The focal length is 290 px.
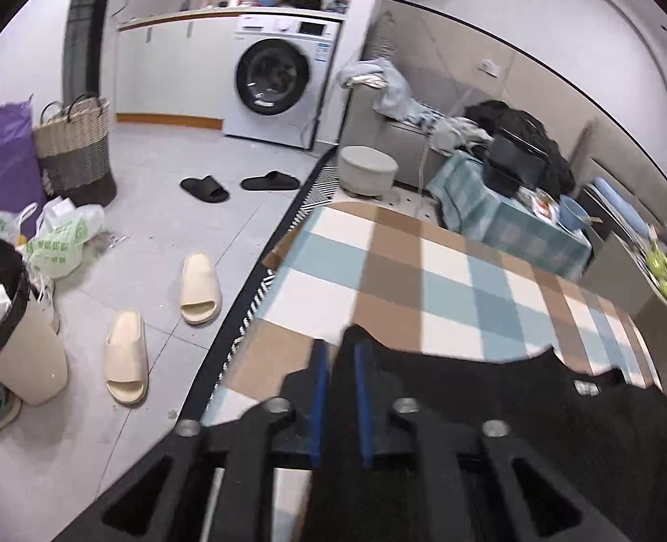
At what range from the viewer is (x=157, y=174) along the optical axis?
1.706 meters

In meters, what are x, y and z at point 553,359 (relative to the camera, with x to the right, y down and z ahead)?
(0.246, 0.099, 0.247)

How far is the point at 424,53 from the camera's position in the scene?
7.332 feet

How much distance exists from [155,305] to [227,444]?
115.5cm

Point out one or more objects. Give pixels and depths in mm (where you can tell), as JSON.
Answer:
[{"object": "small black garment", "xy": [516, 402]}, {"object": "bin", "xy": [14, 336]}, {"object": "checked table cloth", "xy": [421, 279], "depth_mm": 324}, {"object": "washing machine", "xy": [274, 80], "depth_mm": 2059}]

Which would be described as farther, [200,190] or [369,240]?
[200,190]

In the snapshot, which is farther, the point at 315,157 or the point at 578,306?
the point at 315,157

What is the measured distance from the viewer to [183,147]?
2070 millimetres

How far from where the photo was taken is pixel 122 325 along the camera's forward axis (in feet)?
2.672

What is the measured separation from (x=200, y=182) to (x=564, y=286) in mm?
1846

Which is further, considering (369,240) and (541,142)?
(541,142)

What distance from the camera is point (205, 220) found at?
1.442m

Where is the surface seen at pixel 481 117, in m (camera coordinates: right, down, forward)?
(1.252, -1.316, 1.996)

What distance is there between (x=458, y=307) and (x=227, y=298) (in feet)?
3.227

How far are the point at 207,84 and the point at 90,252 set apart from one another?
1.982m

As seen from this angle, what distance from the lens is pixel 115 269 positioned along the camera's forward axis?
1.058 meters

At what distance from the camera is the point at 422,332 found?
0.266 metres

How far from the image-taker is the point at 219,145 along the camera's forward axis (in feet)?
7.266
